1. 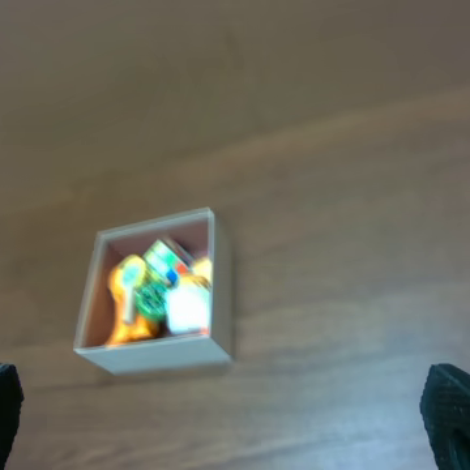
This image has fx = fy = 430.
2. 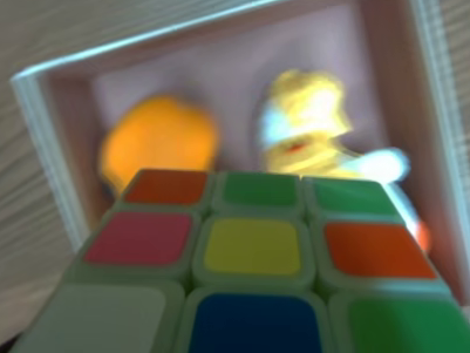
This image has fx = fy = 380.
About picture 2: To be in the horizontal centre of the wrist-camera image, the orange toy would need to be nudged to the right.
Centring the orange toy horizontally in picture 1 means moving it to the right.
